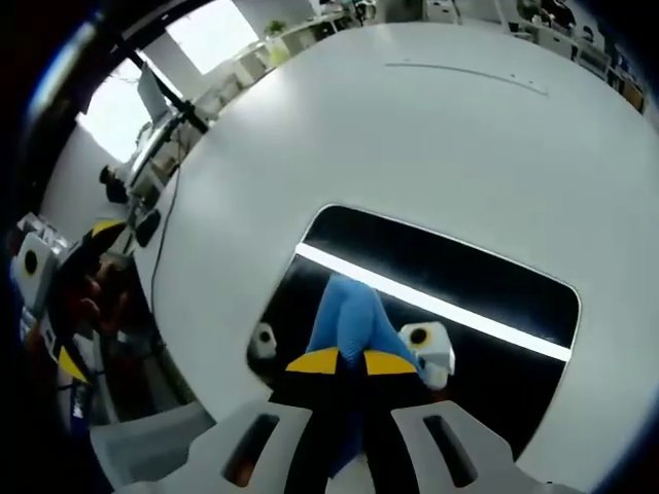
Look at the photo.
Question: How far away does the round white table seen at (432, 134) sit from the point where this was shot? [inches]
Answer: about 7.2 in

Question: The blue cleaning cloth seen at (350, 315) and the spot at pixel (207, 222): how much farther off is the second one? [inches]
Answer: about 5.5 in

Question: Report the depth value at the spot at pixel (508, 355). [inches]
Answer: about 3.7 in

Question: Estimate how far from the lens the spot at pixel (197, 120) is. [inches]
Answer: about 23.5 in

